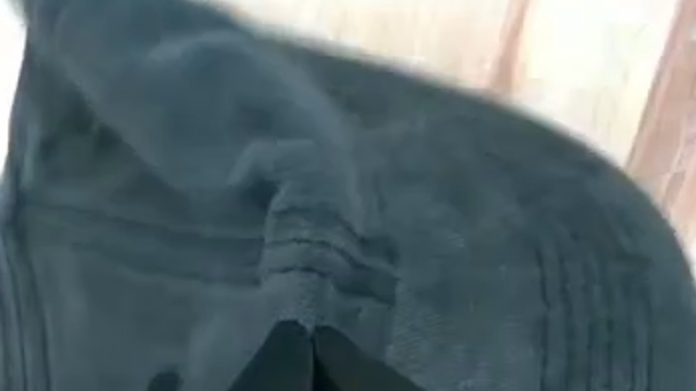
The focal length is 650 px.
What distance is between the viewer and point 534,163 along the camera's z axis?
20.1cm

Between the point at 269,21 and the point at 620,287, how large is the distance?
12.9 centimetres

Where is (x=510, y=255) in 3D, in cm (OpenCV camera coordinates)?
(4.5, 1.7, 19.3)

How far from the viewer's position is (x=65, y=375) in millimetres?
170

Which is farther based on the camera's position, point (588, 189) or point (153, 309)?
point (588, 189)

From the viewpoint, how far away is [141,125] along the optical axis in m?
0.172

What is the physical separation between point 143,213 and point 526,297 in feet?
0.362

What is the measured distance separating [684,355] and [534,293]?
51mm

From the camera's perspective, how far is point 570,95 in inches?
8.23

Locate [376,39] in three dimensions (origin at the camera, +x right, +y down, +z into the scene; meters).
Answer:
(0.007, -0.046, 0.200)

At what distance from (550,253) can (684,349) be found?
0.051 meters

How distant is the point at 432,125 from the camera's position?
197mm

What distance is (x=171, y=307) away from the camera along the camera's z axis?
17.1cm

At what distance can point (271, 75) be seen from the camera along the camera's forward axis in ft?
0.588

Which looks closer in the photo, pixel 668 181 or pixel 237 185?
pixel 237 185

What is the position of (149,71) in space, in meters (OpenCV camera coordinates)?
(-0.054, -0.034, 0.173)

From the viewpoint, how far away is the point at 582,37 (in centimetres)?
20.7

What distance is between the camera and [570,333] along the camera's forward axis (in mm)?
196

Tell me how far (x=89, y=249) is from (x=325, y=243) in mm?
67
